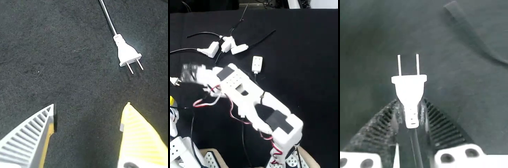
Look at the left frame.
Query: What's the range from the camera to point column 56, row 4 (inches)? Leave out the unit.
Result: 8.9
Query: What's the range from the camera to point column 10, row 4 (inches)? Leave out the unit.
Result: 8.5
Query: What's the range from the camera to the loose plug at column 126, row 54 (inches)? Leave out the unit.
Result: 8.2
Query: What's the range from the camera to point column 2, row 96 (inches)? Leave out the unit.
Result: 7.2
